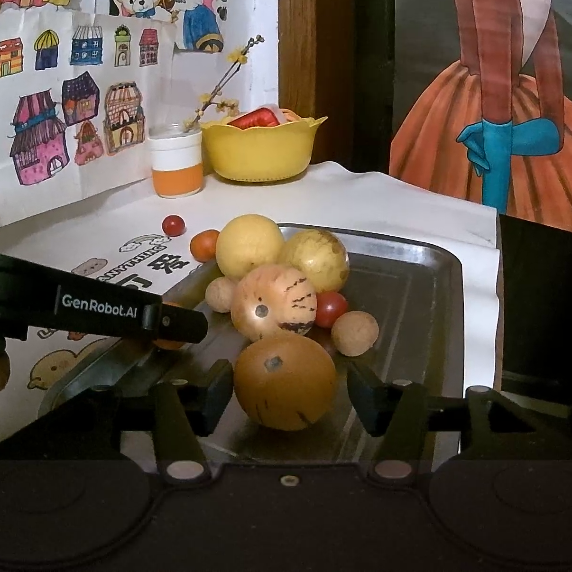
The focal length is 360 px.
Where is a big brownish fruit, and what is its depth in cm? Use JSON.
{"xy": [284, 375], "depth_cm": 12.4}
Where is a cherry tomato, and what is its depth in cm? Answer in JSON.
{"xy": [332, 305], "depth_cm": 21.9}
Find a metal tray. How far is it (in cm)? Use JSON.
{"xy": [408, 283], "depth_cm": 27.9}
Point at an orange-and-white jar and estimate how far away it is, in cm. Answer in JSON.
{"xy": [173, 146], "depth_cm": 45.1}
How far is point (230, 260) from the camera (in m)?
0.26
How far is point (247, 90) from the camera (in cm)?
64.1
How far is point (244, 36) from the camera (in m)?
0.57
